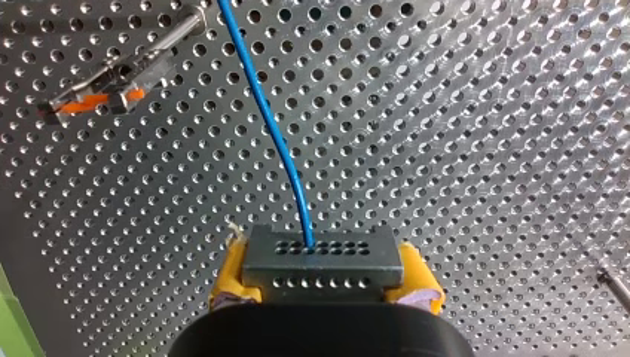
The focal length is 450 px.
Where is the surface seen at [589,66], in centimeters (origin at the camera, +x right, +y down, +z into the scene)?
(18.9, -8.7, 31.2)

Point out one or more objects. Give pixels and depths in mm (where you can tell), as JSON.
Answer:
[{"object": "grey rectangular hole-studded connector", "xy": [323, 253]}, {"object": "slim metal post", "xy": [179, 33], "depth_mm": 254}]

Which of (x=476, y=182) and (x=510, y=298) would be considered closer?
(x=476, y=182)

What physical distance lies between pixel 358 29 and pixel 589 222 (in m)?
0.255

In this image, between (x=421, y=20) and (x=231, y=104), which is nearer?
(x=421, y=20)

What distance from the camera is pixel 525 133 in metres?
0.338

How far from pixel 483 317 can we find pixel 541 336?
6.8cm

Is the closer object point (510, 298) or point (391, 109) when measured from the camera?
point (391, 109)

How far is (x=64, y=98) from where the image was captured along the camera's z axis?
0.538 feet

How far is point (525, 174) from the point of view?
35.7cm

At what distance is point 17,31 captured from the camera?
302mm

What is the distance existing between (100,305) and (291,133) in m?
0.264

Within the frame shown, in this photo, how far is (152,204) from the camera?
37.4 centimetres

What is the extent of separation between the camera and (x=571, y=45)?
0.305 metres

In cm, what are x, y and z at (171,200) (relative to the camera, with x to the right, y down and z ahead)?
(-12.0, 0.7, 37.1)

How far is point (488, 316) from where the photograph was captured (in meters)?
0.437

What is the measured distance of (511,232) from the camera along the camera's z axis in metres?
0.387

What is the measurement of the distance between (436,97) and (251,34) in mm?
137
